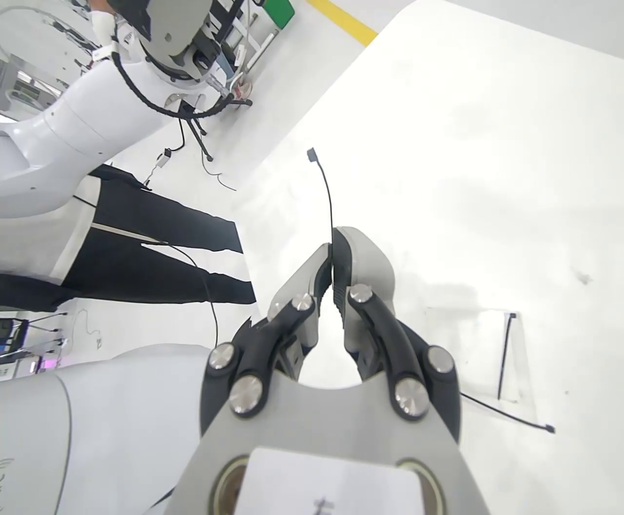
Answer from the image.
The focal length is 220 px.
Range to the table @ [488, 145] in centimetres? Seen from the camera, the table @ [488, 145] lies at a depth of 28.1 centimeters.
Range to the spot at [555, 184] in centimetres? Seen from the camera, the spot at [555, 184] lies at a depth of 23.7 centimeters.
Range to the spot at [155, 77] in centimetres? Seen from the camera, the spot at [155, 77] lies at a depth of 25.3 centimeters.
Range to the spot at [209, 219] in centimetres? Seen from the camera, the spot at [209, 219] lies at a depth of 93.3 centimeters.
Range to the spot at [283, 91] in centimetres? Seen from the camera, the spot at [283, 91] lies at a depth of 180.2 centimeters.
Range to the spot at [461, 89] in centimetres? Seen from the camera, the spot at [461, 89] lies at a depth of 31.9 centimeters.
